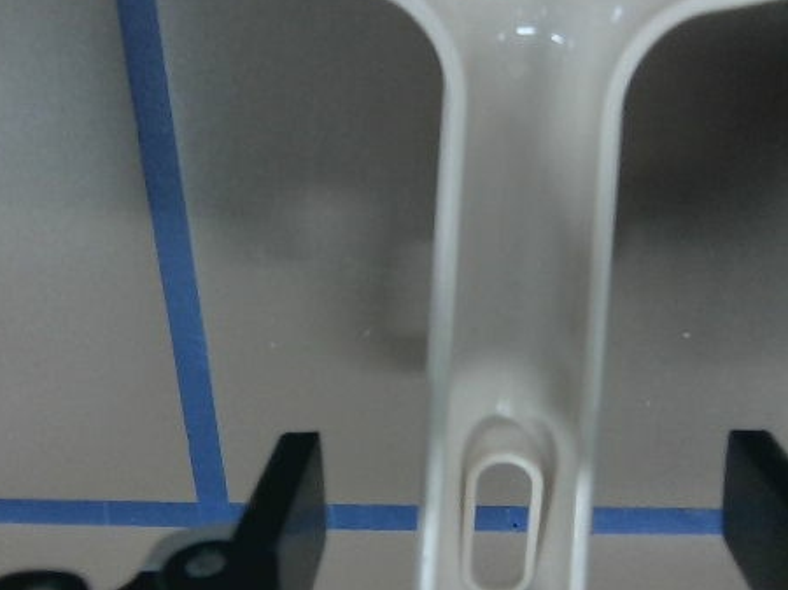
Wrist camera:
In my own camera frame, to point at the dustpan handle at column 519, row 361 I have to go up.
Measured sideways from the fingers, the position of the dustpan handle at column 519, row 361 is 0.2 cm left.
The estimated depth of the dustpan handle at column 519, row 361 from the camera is 14.3 cm.
